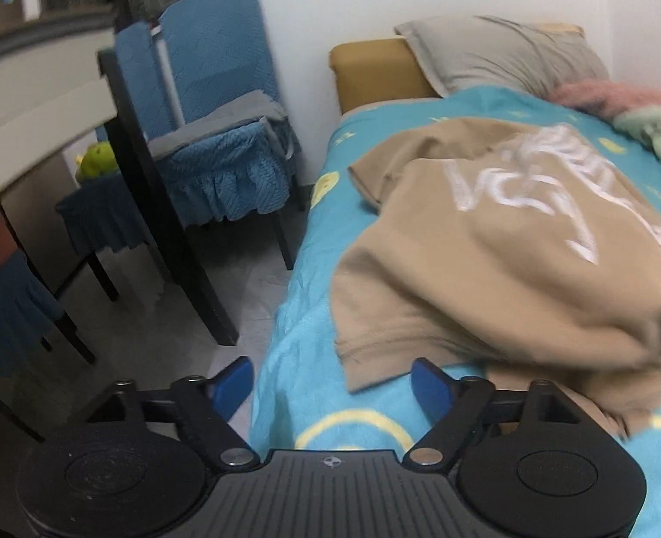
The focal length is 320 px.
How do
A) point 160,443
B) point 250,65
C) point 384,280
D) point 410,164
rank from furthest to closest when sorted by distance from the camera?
point 250,65 > point 410,164 > point 384,280 > point 160,443

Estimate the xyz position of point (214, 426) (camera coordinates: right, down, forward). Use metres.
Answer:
(-0.029, 0.039, 0.069)

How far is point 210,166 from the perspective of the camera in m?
0.714

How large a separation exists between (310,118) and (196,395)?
1099mm

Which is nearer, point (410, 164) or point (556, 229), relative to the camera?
point (556, 229)

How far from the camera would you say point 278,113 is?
0.773 meters

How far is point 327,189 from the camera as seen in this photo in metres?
0.412

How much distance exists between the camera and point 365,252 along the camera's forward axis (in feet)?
0.564

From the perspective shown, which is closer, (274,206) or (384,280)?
(384,280)

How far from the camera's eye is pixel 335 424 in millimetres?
156

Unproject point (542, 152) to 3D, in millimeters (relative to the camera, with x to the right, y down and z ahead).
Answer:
(122, -69, 148)

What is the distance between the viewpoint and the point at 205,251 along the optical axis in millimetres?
1087

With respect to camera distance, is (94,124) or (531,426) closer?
(531,426)

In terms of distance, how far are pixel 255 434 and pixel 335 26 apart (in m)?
1.083

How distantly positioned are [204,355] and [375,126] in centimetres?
63.7

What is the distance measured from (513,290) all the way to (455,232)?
0.146 ft

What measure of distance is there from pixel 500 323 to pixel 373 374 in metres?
0.072

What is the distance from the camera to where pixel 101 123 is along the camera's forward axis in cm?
35.7

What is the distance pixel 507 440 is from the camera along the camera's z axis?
5.8cm

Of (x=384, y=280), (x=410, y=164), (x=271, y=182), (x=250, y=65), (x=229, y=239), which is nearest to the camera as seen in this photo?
(x=384, y=280)

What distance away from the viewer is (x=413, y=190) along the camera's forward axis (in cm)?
18.2

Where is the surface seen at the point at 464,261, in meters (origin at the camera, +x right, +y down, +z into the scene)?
(0.062, -0.004, 0.141)

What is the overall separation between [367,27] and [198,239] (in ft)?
3.159
